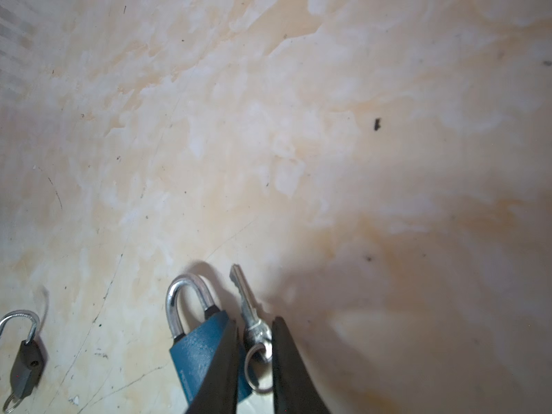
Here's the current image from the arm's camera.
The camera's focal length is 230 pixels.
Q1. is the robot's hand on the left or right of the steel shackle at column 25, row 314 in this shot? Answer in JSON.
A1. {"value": "right"}

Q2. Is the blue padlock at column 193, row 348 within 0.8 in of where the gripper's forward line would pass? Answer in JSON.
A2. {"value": false}

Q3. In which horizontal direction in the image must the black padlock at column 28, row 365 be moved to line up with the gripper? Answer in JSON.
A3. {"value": "right"}

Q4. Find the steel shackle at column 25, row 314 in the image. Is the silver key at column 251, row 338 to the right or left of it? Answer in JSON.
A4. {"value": "right"}

